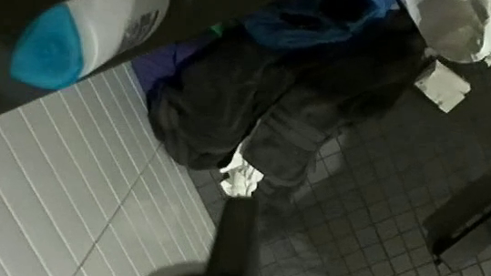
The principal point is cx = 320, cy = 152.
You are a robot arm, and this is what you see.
**Question:** I need the 3D location of the white bottle in the camera's coordinate frame (x right, y up, z backward). What is it in m?
**Answer:** (-0.129, 0.075, -0.396)

